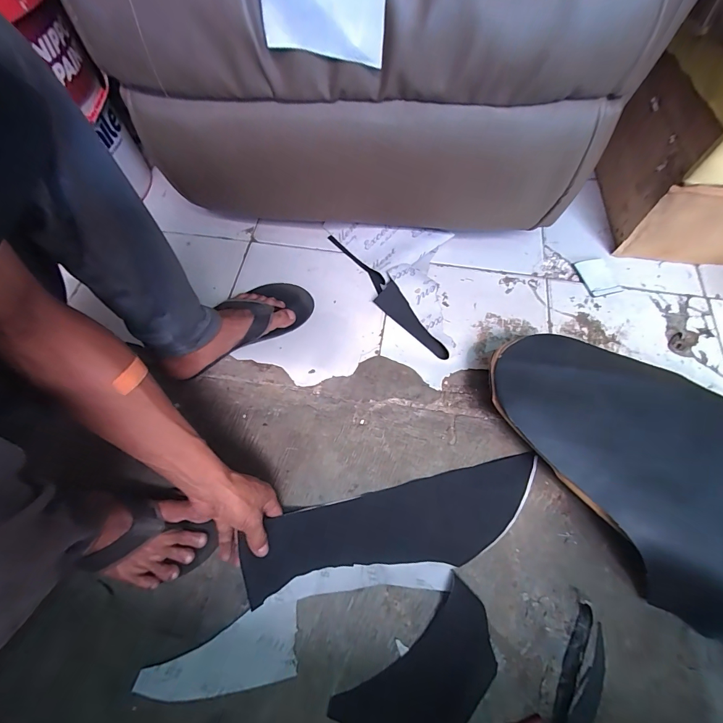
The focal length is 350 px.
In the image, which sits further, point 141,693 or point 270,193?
point 270,193

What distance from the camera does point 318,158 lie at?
22.91 inches

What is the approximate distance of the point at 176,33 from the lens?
0.41m

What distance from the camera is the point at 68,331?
0.33 meters

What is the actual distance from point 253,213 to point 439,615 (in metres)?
0.73

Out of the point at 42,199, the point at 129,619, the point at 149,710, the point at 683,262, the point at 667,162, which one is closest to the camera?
the point at 42,199

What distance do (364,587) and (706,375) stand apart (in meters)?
0.66

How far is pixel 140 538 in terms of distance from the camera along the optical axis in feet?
1.53

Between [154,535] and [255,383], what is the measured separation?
0.835 ft

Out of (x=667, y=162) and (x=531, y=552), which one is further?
(x=667, y=162)

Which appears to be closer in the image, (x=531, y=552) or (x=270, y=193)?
(x=531, y=552)

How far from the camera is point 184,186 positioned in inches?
23.97

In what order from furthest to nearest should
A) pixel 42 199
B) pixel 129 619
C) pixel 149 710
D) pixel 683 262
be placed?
pixel 683 262
pixel 129 619
pixel 149 710
pixel 42 199

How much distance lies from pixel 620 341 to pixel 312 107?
2.077 ft

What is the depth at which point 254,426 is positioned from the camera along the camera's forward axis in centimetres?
57.6

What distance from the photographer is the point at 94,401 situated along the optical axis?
35.4 centimetres

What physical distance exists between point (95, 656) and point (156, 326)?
1.385 feet

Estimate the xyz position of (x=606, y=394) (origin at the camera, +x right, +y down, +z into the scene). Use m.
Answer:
(0.338, 0.046, 0.484)

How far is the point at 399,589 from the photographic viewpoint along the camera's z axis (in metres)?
0.47

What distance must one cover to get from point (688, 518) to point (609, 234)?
58.0 cm

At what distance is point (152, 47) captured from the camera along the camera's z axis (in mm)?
425

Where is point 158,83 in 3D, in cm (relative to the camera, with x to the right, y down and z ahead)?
(-26.2, -35.9, 46.0)

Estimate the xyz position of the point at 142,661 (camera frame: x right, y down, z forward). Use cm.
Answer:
(-27.3, 37.3, 44.2)
